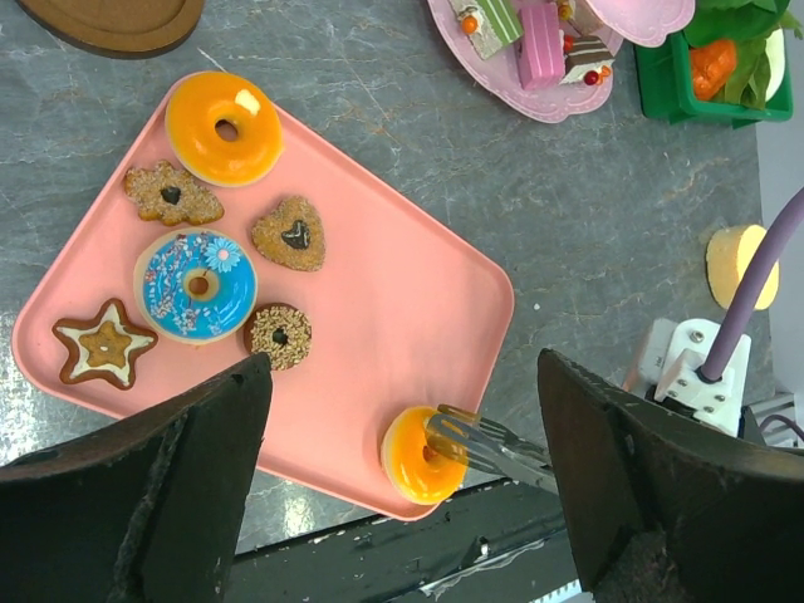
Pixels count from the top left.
### If the sesame donut located at column 278, row 329 were removed, would the number of items to the right of the gripper, from the camera's view, go down? Answer in JSON.
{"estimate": "no"}

### Which of left or right would make the claim 'the sesame donut located at column 278, row 329 isn't on the gripper's ___' a lie, judging by the camera view? Answer in JSON.
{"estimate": "left"}

